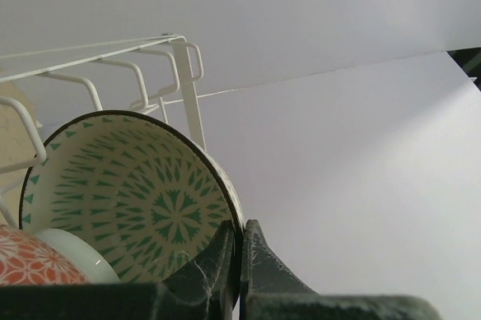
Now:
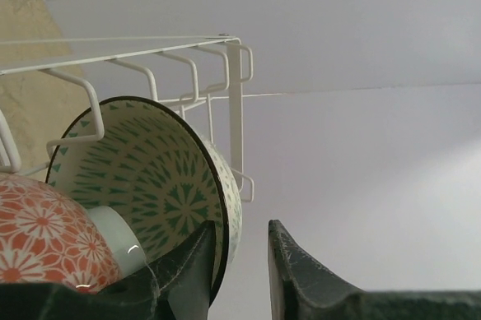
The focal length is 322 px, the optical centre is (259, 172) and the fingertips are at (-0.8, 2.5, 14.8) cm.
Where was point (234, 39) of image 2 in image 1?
[178, 37]
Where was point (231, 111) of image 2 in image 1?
[188, 114]
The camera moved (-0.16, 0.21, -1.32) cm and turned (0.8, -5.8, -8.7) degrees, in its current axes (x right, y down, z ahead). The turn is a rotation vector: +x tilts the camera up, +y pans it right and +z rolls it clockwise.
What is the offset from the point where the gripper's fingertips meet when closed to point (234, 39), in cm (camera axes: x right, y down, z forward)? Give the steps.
Same point in image 1: (178, 37)
Lens distortion: small
Without the rotation = (178, 37) rotated by (-0.8, 5.8, 8.7) degrees = (233, 36)
Shift in y = 36 − 39 = -3 px, too small to triangulate
Estimated depth ≈ 26.5 cm
Right of the camera ≈ -2.1 cm
Down from the camera ≈ -11.1 cm
Offset = (right, down, depth) − fingertips = (-2.1, -11.1, 26.5) − (-0.8, 2.5, 14.8) = (-1.3, -13.6, 11.7) cm
Between the fingers? no
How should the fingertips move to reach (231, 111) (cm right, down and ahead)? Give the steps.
Same point in image 1: (188, 114)
Lens distortion: small
Without the rotation = (188, 114) rotated by (-0.8, 5.8, 8.7) degrees = (231, 112)
Shift in y = 112 − 111 = 1 px, too small to triangulate
Estimated depth ≈ 31.0 cm
Right of the camera = (x − centre x) × depth / focal length = (231 − 259) × 31.0 / 322 = -2.7 cm
Down from the camera = (y − centre y) × depth / focal length = (111 − 172) × 31.0 / 322 = -5.9 cm
Offset = (right, down, depth) − fingertips = (-2.7, -5.9, 31.0) − (-0.8, 2.5, 14.8) = (-1.9, -8.4, 16.2) cm
Between the fingers? no
